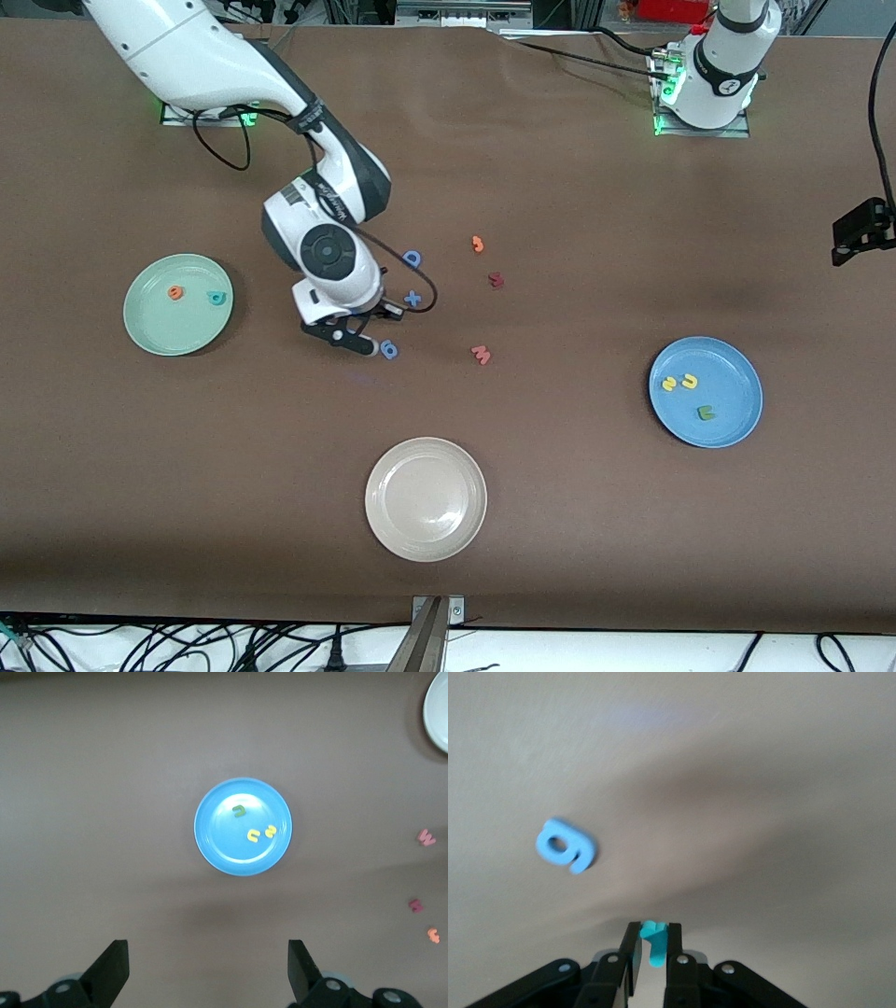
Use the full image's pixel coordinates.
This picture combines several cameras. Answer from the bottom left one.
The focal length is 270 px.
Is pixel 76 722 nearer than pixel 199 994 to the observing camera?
Yes

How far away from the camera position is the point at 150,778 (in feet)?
1.850

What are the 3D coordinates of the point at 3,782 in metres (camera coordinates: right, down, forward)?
(-0.469, -0.128, 0.568)

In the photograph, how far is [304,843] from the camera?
57.4 cm

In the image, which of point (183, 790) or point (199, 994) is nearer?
point (183, 790)

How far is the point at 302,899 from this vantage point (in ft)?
1.922

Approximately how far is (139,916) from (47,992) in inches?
20.33

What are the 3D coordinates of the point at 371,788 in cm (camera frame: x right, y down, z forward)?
(30.4, -11.5, 56.2)

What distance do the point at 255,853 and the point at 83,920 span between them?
1.334 feet

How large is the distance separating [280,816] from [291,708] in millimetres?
221

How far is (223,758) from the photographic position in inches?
21.99

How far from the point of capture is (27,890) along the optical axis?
590 millimetres

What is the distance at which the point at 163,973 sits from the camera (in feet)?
1.986

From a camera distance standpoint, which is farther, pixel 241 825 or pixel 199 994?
pixel 199 994

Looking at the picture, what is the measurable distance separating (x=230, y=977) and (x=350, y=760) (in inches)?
21.03

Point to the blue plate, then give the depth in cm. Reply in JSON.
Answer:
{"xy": [222, 848], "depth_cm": 56.8}

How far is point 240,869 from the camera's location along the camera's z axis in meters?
0.564

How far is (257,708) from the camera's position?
0.548 metres
